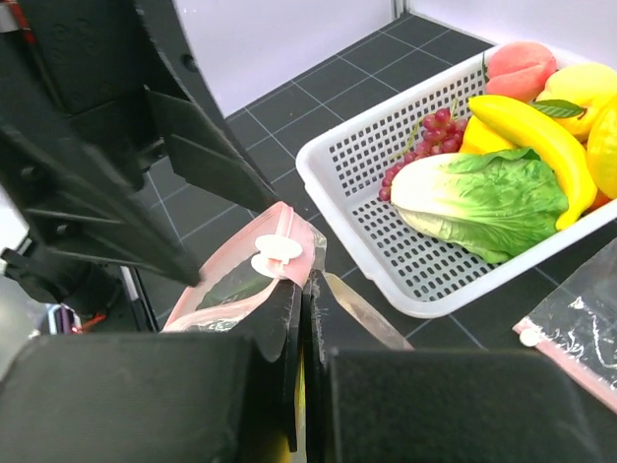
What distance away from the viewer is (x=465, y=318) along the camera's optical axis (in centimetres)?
40.0

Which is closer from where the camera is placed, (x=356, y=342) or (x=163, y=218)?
(x=356, y=342)

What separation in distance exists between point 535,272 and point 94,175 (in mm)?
424

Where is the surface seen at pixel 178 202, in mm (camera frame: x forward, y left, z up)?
(621, 209, 47)

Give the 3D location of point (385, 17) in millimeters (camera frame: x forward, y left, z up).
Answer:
(824, -165, 462)

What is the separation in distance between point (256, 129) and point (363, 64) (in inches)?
9.47

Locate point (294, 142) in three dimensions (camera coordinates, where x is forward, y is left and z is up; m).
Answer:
(0.637, 0.023, 0.147)

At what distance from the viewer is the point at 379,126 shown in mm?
478

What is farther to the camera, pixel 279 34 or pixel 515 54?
pixel 279 34

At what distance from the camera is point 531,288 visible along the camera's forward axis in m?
0.400

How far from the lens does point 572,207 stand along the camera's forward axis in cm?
36.0

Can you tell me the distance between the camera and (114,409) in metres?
0.030

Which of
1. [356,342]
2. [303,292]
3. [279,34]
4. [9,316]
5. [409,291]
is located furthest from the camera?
[279,34]

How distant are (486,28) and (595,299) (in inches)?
21.08

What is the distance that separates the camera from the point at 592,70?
37.8 cm

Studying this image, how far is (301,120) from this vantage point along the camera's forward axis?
0.666 m

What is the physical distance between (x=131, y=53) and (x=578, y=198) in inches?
15.22

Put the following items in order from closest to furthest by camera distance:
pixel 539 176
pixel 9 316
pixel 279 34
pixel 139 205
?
pixel 139 205 < pixel 539 176 < pixel 9 316 < pixel 279 34

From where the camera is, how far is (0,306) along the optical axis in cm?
59.2

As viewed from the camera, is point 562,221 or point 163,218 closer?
point 562,221

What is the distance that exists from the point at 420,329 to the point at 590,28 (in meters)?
0.501

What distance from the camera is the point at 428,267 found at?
1.447 feet

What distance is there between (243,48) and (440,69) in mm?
357
